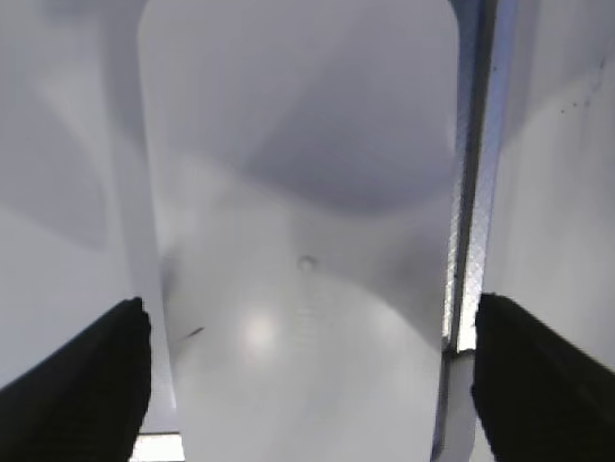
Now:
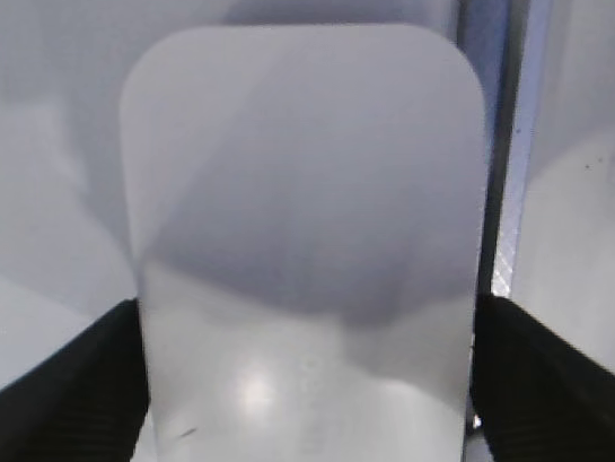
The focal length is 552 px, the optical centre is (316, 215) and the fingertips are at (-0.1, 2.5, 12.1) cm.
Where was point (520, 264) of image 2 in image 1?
[496, 219]
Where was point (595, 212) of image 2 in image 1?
[570, 159]
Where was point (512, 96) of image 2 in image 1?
[489, 35]
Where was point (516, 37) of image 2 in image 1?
out of view
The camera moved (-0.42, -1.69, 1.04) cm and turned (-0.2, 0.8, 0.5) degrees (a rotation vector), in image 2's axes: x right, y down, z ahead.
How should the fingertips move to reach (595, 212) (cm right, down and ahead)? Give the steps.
In image 1: (570, 159)
Lens distortion: small
Without the rotation = (570, 159) rotated by (0.2, -0.8, -0.5) degrees = (560, 155)
Parallax in y = 155 - 212 = -57 px
Pixels from centre = 155 - 215 = -60 px
Depth = (focal length · move down - pixels from centre · move ahead) / parallax = (552 · (-1.69) - (-60) · 1.04) / (-57) = (-932.88 - (-62.4)) / (-57) = -870.48 / (-57) = 15.3 cm
Right of the camera = (x - centre x) · depth / focal length = (595 - 316) · 15.3 / 552 = 7.7 cm
Down from the camera = (y - centre y) · depth / focal length = (212 - 215) · 15.3 / 552 = -0.1 cm
From the fingertips = (right, down, depth) - fingertips = (7.7, -0.1, 15.3) - (-0.1, 2.5, 12.1) = (7.8, -2.6, 3.2) cm
Would the fingertips close on that exact spot? no
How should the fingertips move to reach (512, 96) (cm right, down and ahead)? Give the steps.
In image 1: (489, 35)
Lens distortion: small
Without the rotation = (489, 35) rotated by (0.2, -0.8, -0.5) degrees = (479, 32)
Parallax in y = 32 - 96 = -64 px
Pixels from centre = 32 - 215 = -183 px
Depth = (focal length · move down - pixels from centre · move ahead) / parallax = (552 · (-1.69) - (-183) · 1.04) / (-64) = (-932.88 - (-190.32)) / (-64) = -742.56 / (-64) = 11.6 cm
Right of the camera = (x - centre x) · depth / focal length = (512 - 316) · 11.6 / 552 = 4.1 cm
Down from the camera = (y - centre y) · depth / focal length = (96 - 215) · 11.6 / 552 = -2.5 cm
From the fingertips = (right, down, depth) - fingertips = (4.1, -2.5, 11.6) - (-0.1, 2.5, 12.1) = (4.2, -5.0, -0.5) cm
Would the fingertips close on that exact spot? no
